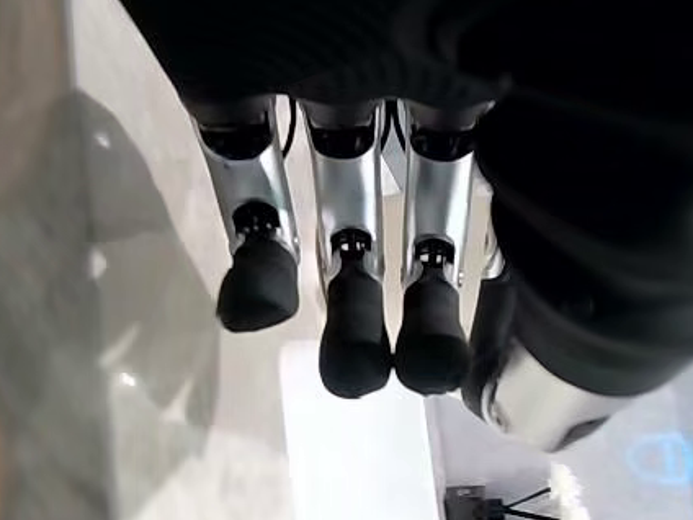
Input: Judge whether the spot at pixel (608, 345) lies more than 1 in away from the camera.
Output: yep
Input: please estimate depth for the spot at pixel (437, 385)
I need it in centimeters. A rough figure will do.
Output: around 12 cm
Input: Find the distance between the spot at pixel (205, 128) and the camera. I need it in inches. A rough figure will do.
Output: around 5 in
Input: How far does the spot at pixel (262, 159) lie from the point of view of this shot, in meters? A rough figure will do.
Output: around 0.12 m
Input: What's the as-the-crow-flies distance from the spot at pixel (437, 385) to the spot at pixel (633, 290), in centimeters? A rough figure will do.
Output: around 6 cm
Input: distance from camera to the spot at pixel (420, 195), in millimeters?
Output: around 132 mm
